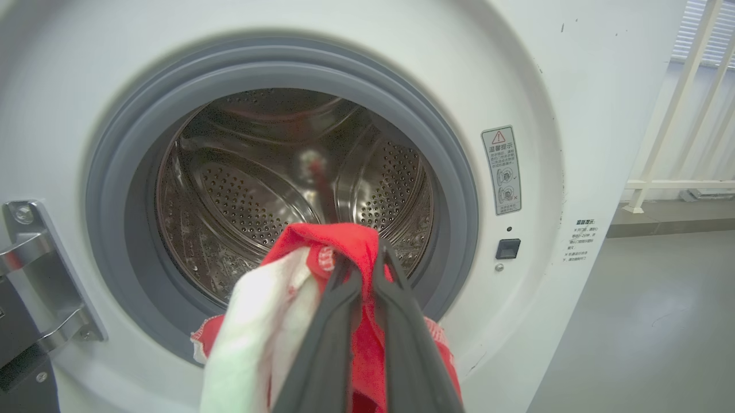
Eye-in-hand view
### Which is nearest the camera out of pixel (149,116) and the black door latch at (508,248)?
Pixel (149,116) is nearer the lens.

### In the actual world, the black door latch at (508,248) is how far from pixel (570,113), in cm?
Best guess: 13.0 cm.

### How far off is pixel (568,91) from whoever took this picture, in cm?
19.8 cm or so.

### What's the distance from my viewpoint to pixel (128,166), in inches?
Roughly 7.2 in from the viewpoint.

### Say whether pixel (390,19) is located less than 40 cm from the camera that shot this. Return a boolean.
true

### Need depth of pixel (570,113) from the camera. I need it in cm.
20.5 cm or so.

